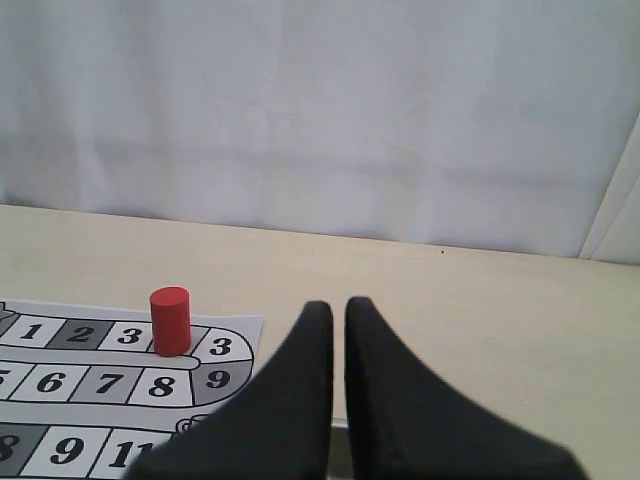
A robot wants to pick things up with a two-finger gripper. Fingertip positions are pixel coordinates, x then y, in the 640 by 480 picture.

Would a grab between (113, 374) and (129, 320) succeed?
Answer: No

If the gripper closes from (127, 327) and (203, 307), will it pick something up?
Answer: Yes

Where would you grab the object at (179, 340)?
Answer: [[138, 327], [201, 320]]

